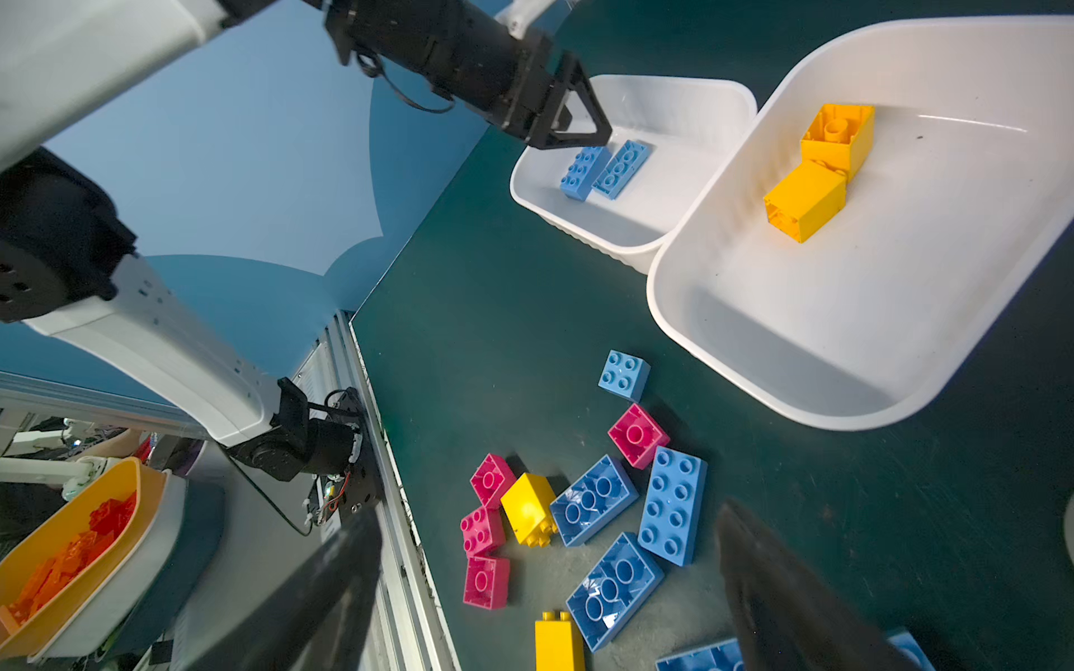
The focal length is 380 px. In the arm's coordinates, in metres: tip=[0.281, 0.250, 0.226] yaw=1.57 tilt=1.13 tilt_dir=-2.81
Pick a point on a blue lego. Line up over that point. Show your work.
Blue lego: at (624, 579)
Spot straight below the gripper: (718, 544)
Gap right in the picture ≈ -0.061 m
Gap up in the picture ≈ -0.018 m
Picture right, in the arm's axes = (cos(yaw), sin(yaw)) = (cos(1.57), sin(1.57)) = (0.001, 1.000)
Picture up, in the arm's axes = (-sin(yaw), cos(yaw)) = (-1.000, 0.001)
Move = gap right × picture right + gap up × picture up = -0.061 × (0.001, 1.000) + (-0.018) × (-1.000, 0.001) = (0.018, -0.061) m
Target = tip + move = (0.281, 0.250) + (0.018, -0.061) = (0.299, 0.189) m
Length of the move = √(0.018² + (-0.061)²) = 0.064 m
Lined up to begin with (within 0.02 m)? 0.064 ≥ 0.02, so no
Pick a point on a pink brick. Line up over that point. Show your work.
Pink brick: at (635, 434)
Spot straight below the gripper: (718, 544)
Gap right in the picture ≈ -0.041 m
Gap up in the picture ≈ 0.070 m
Picture right, in the arm's axes = (cos(yaw), sin(yaw)) = (cos(1.57), sin(1.57)) = (0.001, 1.000)
Picture up, in the arm's axes = (-sin(yaw), cos(yaw)) = (-1.000, 0.001)
Move = gap right × picture right + gap up × picture up = -0.041 × (0.001, 1.000) + 0.070 × (-1.000, 0.001) = (-0.070, -0.041) m
Target = tip + move = (0.281, 0.250) + (-0.070, -0.041) = (0.211, 0.209) m
Length of the move = √((-0.070)² + (-0.041)²) = 0.081 m
Lined up to begin with (within 0.02 m)? 0.081 ≥ 0.02, so no
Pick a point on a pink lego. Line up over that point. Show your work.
Pink lego: at (494, 478)
Spot straight below the gripper: (718, 544)
Gap right in the picture ≈ -0.179 m
Gap up in the picture ≈ 0.052 m
Picture right, in the arm's axes = (cos(yaw), sin(yaw)) = (cos(1.57), sin(1.57)) = (0.001, 1.000)
Picture up, in the arm's axes = (-sin(yaw), cos(yaw)) = (-1.000, 0.001)
Move = gap right × picture right + gap up × picture up = -0.179 × (0.001, 1.000) + 0.052 × (-1.000, 0.001) = (-0.052, -0.179) m
Target = tip + move = (0.281, 0.250) + (-0.052, -0.179) = (0.229, 0.071) m
Length of the move = √((-0.052)² + (-0.179)²) = 0.186 m
Lined up to begin with (within 0.02 m)? 0.186 ≥ 0.02, so no
